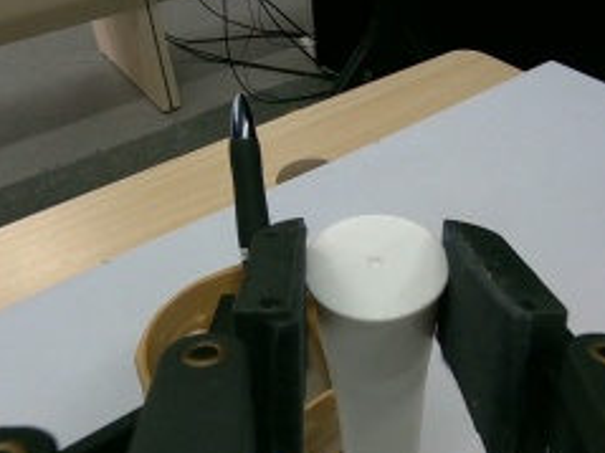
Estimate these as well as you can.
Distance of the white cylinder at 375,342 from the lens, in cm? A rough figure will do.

10 cm

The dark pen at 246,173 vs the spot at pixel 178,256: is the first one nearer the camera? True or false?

true

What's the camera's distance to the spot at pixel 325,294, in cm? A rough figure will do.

10 cm

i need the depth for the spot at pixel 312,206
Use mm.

347 mm

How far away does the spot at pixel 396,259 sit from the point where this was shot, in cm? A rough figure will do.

10 cm

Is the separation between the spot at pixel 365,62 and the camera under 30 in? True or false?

false

